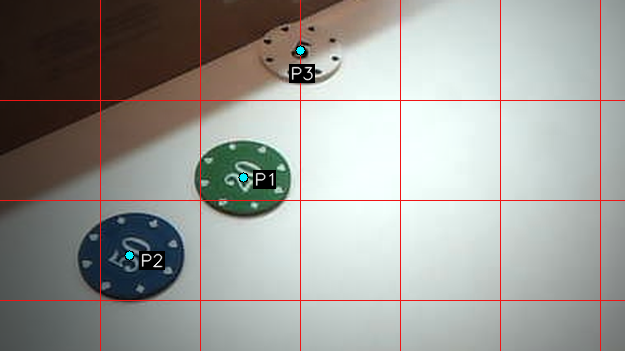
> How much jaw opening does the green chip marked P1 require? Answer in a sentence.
Side to side, the width of the green chip marked P1 is about 3.8 centimetres.
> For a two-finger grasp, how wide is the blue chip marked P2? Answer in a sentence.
The breadth of the blue chip marked P2 is about 3.8 centimetres.
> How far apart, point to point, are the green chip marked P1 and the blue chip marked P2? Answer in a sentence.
Going straight from the green chip marked P1 to the blue chip marked P2 covers 5.7 centimetres.
